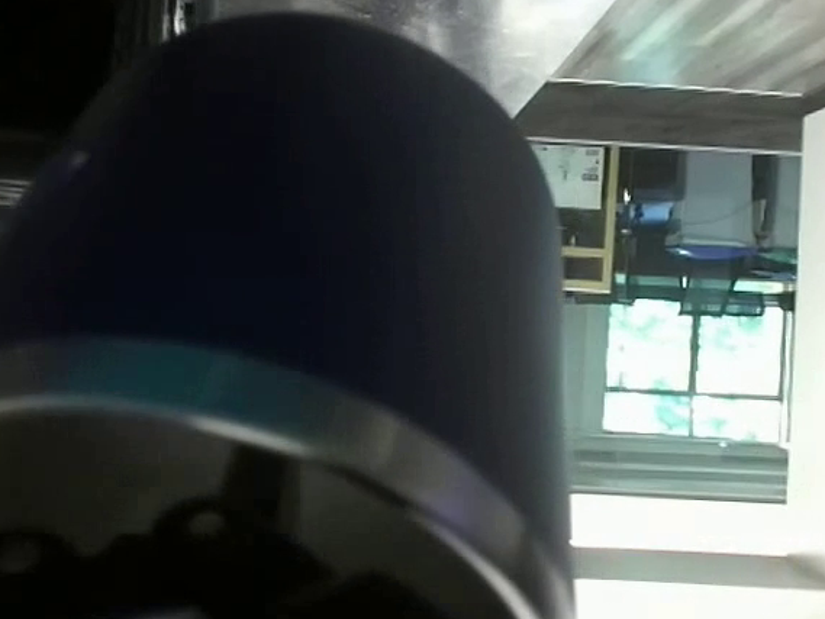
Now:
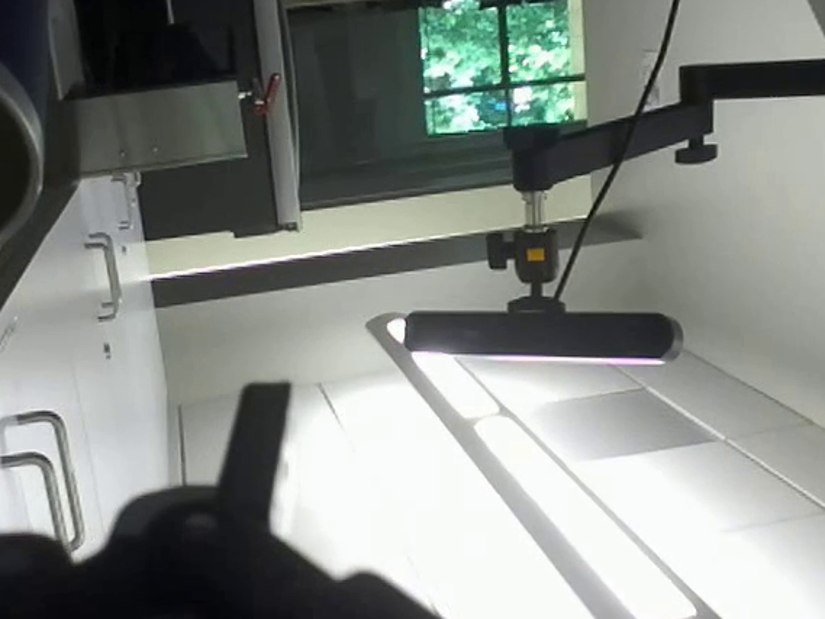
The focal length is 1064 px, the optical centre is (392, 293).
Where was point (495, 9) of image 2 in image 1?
[689, 317]
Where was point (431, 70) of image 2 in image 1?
[615, 366]
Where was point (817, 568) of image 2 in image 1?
out of view
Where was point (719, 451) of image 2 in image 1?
out of view
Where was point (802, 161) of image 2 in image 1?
out of view
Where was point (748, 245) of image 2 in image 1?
out of view
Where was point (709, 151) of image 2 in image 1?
out of view
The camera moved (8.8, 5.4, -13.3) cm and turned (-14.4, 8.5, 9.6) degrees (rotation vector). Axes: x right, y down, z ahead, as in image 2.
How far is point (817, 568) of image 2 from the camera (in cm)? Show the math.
In image 1: out of view, so can't triangulate
Depth: about 267.2 cm
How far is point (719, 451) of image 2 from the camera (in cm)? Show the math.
In image 1: out of view, so can't triangulate
Depth: about 343.3 cm
